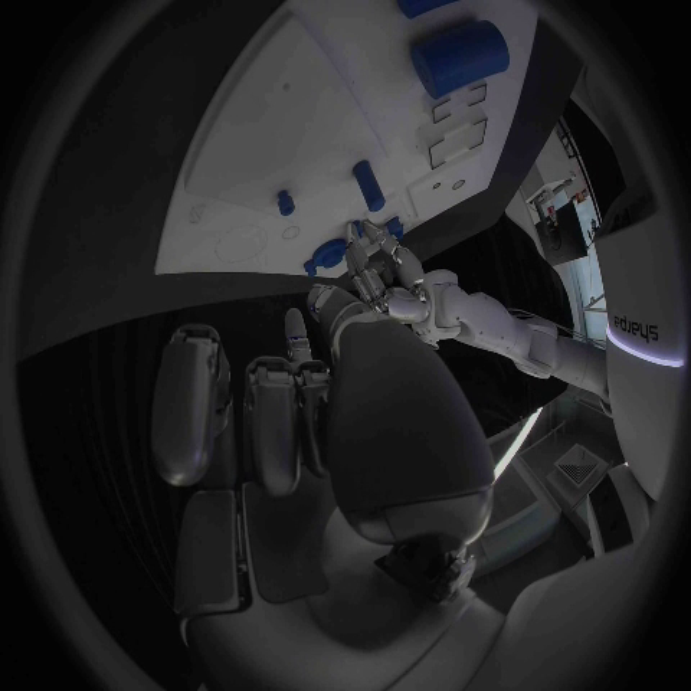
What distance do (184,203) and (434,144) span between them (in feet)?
0.71

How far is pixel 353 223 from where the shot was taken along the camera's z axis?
0.857ft

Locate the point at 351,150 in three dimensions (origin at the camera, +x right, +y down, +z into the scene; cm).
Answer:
(0.9, -12.5, 12.6)

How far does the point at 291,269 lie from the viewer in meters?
0.32

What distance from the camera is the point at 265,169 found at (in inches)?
4.34

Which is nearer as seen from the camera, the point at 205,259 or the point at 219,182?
the point at 219,182

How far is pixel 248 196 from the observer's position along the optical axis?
0.410ft

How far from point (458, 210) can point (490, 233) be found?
111.7 centimetres

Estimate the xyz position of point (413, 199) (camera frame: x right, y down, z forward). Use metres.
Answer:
(0.111, -0.177, 0.251)

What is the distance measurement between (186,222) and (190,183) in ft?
0.17

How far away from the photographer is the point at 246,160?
9.6cm

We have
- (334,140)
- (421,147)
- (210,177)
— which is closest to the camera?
(210,177)

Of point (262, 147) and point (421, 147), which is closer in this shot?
point (262, 147)

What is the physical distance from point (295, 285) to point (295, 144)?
0.31m

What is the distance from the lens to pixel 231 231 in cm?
16.6

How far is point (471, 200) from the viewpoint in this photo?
318mm

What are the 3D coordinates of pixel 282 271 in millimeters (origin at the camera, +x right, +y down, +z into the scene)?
(-98, -100, 311)

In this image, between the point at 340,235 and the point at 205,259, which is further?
the point at 340,235

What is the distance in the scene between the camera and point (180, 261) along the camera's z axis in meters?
0.16

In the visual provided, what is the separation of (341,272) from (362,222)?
8.06 inches

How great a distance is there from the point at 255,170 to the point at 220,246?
102mm

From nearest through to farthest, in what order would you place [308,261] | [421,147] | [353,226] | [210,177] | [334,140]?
[210,177] → [334,140] → [421,147] → [353,226] → [308,261]

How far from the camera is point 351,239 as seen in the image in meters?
0.28
